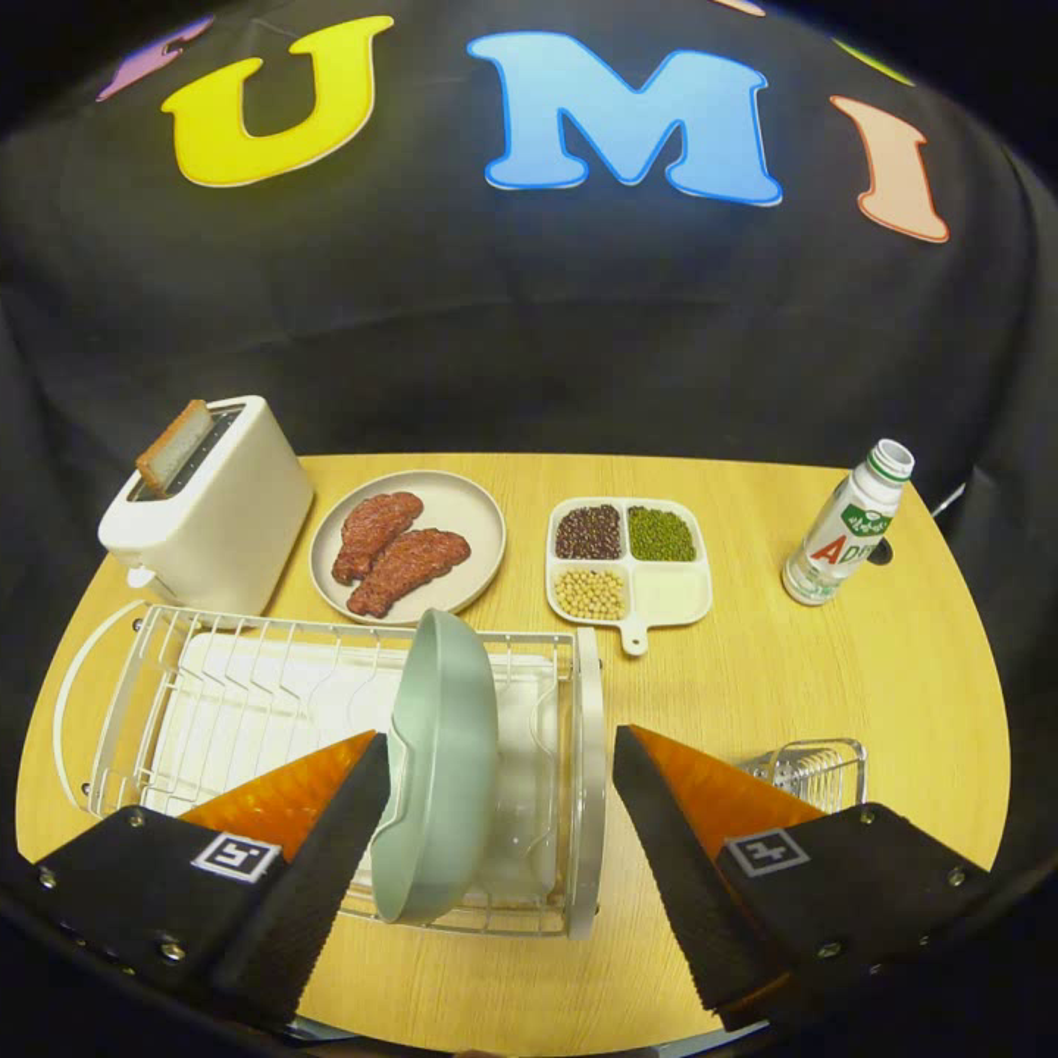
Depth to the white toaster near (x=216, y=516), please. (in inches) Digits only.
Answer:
14.1
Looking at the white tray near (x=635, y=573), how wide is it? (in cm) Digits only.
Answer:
15.8
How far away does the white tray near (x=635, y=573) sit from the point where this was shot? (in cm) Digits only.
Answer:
43.7
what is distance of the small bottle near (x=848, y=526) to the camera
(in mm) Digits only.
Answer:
323
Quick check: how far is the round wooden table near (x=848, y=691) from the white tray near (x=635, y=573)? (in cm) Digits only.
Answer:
24.7
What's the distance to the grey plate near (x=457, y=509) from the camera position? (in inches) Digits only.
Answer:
20.2
